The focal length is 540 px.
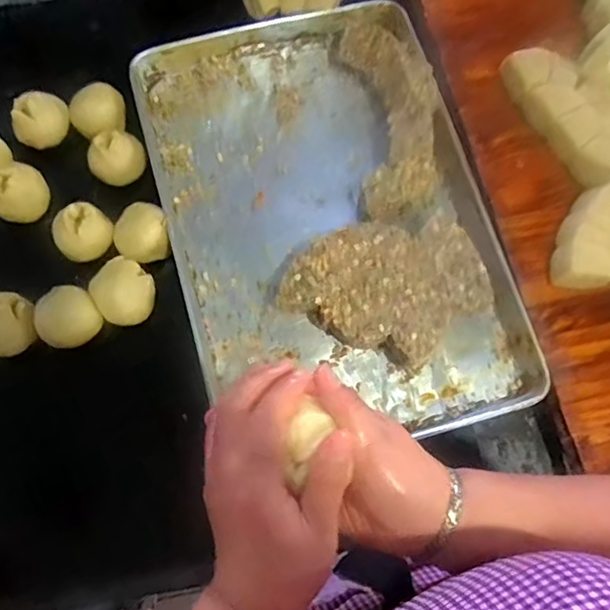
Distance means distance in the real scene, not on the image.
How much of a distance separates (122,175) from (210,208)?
124 millimetres

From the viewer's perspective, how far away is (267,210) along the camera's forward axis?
2.478ft

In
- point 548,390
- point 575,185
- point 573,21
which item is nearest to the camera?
point 548,390

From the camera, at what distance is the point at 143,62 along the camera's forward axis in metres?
0.773

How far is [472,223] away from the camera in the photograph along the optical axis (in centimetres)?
75.1

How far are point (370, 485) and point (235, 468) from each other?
3.27 inches

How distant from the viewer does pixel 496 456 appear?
67.8 centimetres

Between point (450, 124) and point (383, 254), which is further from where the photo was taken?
point (450, 124)

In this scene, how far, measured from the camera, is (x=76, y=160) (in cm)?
79.5

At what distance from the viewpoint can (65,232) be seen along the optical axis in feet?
2.204

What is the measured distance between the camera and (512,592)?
27.5 cm

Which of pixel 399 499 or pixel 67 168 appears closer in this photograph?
pixel 399 499

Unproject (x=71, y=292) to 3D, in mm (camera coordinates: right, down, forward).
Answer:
(-293, -15, 665)

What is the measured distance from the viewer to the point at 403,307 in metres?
0.667

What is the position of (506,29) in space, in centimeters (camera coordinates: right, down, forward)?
(29.9, -41.0, 85.5)

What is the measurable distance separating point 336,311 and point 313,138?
286 mm

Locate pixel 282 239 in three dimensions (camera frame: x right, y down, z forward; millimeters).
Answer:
(-31, -88, 741)

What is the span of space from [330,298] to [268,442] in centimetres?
38.2

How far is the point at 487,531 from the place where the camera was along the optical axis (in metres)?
0.315

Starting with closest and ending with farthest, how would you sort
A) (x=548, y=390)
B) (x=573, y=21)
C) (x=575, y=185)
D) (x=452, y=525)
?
(x=452, y=525) < (x=548, y=390) < (x=575, y=185) < (x=573, y=21)

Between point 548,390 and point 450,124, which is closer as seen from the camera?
point 548,390

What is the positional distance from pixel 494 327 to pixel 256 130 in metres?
0.432

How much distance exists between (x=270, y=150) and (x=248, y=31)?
0.597 ft
